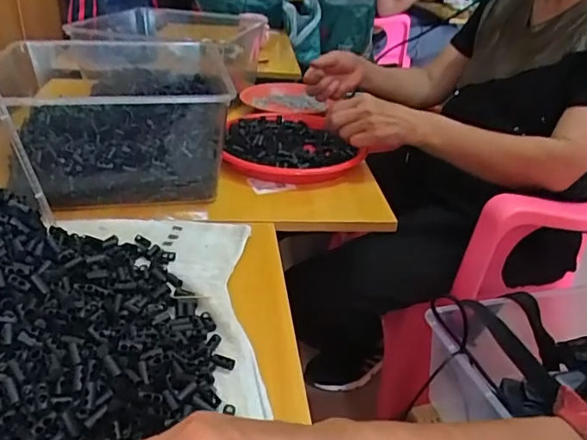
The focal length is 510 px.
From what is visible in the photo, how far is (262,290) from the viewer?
2.123 ft

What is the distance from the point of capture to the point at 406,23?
2.36 meters

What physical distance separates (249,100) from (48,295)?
64.8cm

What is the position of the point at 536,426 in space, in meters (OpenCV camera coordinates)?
(0.161, 0.137, 0.341)

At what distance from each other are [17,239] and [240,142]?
0.39 m

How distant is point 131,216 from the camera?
0.60 metres

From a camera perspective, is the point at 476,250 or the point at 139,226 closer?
the point at 139,226

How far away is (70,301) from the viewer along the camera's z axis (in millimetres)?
404

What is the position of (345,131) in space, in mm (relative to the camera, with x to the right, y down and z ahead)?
(72, -125, 715)

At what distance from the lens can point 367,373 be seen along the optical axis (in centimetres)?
103.5

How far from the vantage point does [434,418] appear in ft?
2.39

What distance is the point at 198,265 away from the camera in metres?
0.53

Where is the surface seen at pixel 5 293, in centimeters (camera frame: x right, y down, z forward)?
(-22.2, 5.7, 38.8)

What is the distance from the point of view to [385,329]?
2.791 feet

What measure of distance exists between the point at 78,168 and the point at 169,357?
0.988 ft

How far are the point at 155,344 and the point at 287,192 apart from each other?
0.34 metres

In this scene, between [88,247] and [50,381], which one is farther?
[88,247]

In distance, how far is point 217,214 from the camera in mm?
713

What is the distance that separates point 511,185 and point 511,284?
173 millimetres

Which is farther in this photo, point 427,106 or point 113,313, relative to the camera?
point 427,106

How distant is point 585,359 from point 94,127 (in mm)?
815

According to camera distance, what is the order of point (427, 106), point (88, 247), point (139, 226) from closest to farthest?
point (88, 247), point (139, 226), point (427, 106)

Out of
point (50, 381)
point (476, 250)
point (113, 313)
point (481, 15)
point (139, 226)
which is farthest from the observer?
point (481, 15)
